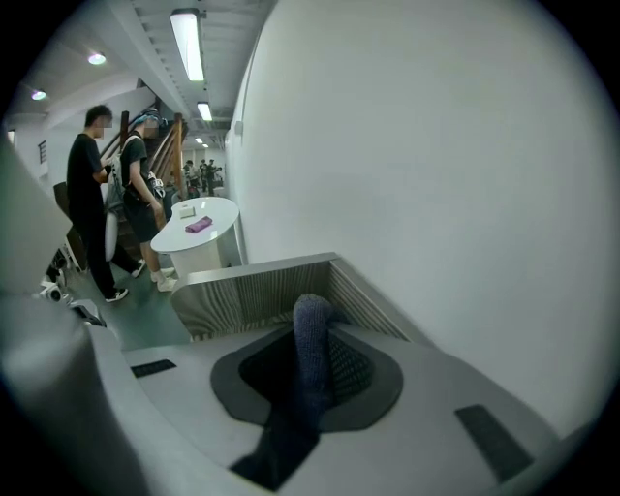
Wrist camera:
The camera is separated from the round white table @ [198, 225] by 0.745 m.
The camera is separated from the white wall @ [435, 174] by 0.055 m.
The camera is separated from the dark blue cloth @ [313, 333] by 0.089 m.
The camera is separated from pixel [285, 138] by 0.202 m.
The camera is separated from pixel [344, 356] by 0.074 m.
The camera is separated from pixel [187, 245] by 0.611 m.
